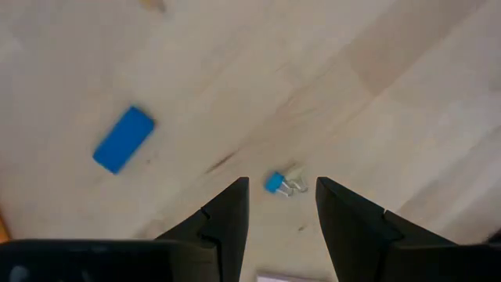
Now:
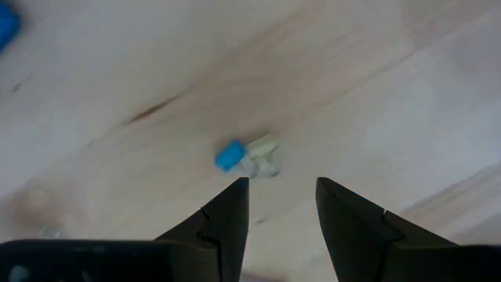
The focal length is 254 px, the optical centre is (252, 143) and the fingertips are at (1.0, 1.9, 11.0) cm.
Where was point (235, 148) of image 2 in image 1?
[276, 176]
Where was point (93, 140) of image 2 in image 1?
[187, 186]
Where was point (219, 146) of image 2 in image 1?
[266, 177]
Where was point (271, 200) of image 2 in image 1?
[306, 211]
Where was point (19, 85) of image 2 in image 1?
[149, 160]
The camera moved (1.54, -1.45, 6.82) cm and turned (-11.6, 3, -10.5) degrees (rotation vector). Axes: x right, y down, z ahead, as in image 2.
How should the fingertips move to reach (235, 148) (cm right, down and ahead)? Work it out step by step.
In image 1: (276, 176)
Lens distortion: small
Corrected for the turn = (276, 176) rotated by (11.6, -3, 10.5) degrees = (261, 127)
Parallax in x = 261 - 235 = 26 px
Pixels from centre = 261 - 252 = 9 px
Depth = (focal length * move right - pixels from centre * move ahead) / parallax = (254 * 1.54 - 9 * 6.82) / 26 = (391.16 - 61.38) / 26 = 329.78 / 26 = 12.7 cm
Right of the camera = (x - centre x) * depth / focal length = (235 - 252) * 12.7 / 254 = -0.8 cm
Down from the camera = (y - centre y) * depth / focal length = (148 - 143) * 12.7 / 254 = 0.2 cm
Offset = (right, down, depth) - fingertips = (-0.8, 0.2, 12.7) - (1.0, 1.9, 11.0) = (-1.8, -1.7, 1.7) cm
If I closed now, would that point be between the fingertips? no
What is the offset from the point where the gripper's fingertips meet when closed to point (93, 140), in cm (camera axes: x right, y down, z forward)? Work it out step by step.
In image 1: (187, 186)
Lens distortion: small
Corrected for the turn = (187, 186) rotated by (11.6, -3, 10.5) degrees = (171, 121)
Parallax in x = 171 - 93 = 78 px
Pixels from centre = 171 - 252 = -81 px
Depth = (focal length * move right - pixels from centre * move ahead) / parallax = (254 * 1.54 - (-81) * 6.82) / 78 = (391.16 - (-552.42)) / 78 = 943.58 / 78 = 12.1 cm
Right of the camera = (x - centre x) * depth / focal length = (93 - 252) * 12.1 / 254 = -7.6 cm
Down from the camera = (y - centre y) * depth / focal length = (140 - 143) * 12.1 / 254 = -0.1 cm
Offset = (right, down, depth) - fingertips = (-7.6, -0.1, 12.1) - (1.0, 1.9, 11.0) = (-8.6, -2.0, 1.1) cm
If I closed now, would that point be between the fingertips? no
